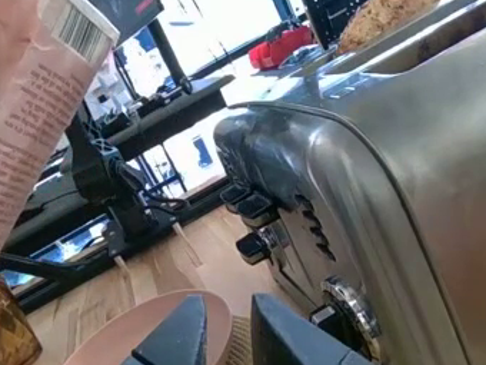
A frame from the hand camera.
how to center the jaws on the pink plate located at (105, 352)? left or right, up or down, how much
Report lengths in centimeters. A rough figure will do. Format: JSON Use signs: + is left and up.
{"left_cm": 9, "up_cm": -22}
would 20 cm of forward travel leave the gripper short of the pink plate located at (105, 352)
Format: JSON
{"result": true}
